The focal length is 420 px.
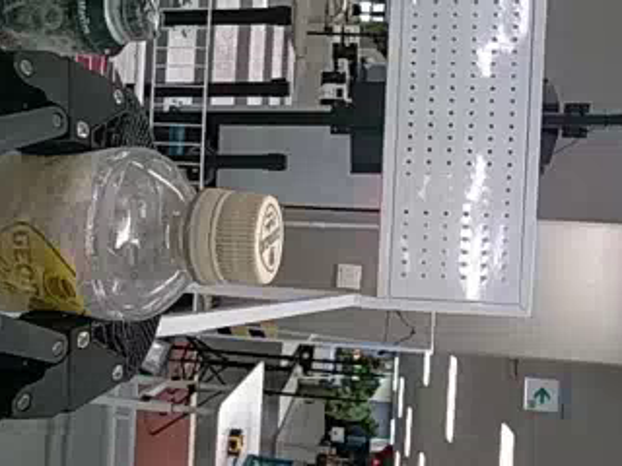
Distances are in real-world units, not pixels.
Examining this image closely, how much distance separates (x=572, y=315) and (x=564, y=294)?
4.26 inches

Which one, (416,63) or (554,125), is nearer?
(416,63)

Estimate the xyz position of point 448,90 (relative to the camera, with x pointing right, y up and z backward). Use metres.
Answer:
(0.175, 0.183, -0.539)

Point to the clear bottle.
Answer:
(133,237)

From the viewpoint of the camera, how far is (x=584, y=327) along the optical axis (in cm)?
204.5

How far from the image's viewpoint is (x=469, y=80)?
0.54m

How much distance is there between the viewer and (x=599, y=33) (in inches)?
99.81

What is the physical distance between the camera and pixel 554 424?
270.5 cm

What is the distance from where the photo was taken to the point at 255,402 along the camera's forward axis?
1756 millimetres

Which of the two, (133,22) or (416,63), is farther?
(416,63)

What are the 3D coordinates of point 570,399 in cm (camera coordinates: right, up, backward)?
(161.3, -103.4, -261.9)

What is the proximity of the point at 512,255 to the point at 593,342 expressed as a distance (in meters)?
1.94

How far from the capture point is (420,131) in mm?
539

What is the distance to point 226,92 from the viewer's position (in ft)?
5.91

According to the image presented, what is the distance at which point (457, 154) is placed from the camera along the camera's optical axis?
53.5cm

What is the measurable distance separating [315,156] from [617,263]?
5.203 ft

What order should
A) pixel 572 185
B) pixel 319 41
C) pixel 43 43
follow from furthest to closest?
pixel 319 41 → pixel 572 185 → pixel 43 43

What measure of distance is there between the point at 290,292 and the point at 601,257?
6.816 feet
